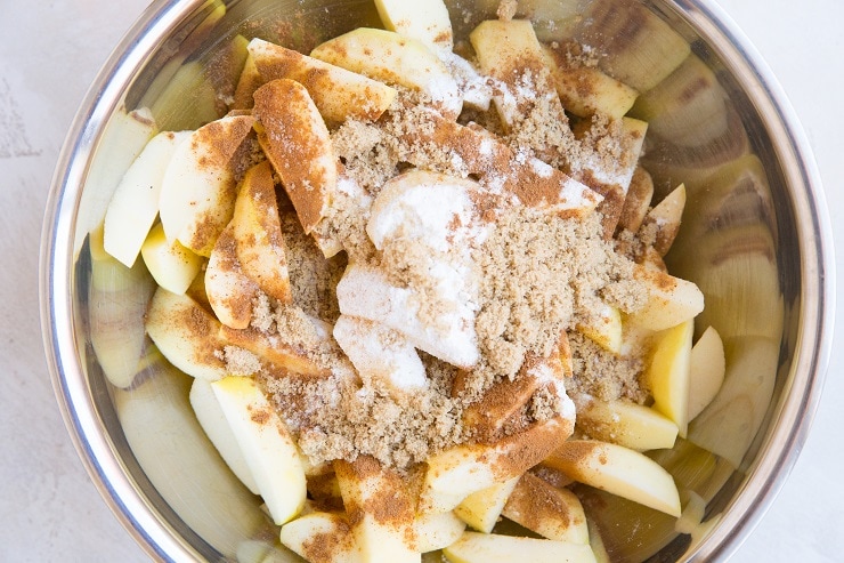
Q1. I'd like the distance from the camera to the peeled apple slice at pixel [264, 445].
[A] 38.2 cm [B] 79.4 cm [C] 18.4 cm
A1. A

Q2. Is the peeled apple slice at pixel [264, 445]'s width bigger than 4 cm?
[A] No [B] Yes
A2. A

